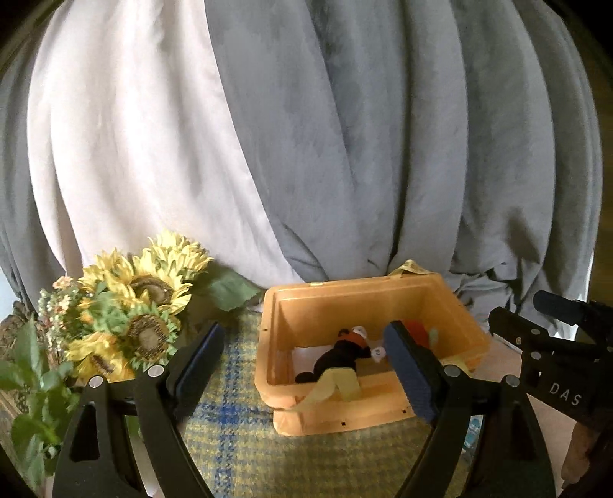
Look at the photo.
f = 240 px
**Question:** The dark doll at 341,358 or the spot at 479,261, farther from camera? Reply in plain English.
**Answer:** Looks like the spot at 479,261.

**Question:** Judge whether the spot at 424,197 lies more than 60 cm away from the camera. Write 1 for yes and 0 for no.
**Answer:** 0

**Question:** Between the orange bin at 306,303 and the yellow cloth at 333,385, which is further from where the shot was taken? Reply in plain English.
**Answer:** Probably the orange bin.

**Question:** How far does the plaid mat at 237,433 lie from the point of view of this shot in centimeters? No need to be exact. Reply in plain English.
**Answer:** Depth: 27 cm.

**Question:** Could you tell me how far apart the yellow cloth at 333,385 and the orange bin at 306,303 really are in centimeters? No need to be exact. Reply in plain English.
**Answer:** Approximately 17 cm.

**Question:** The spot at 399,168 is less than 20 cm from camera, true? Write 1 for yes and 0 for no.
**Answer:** 0

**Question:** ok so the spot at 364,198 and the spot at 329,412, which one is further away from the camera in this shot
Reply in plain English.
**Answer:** That would be the spot at 364,198.

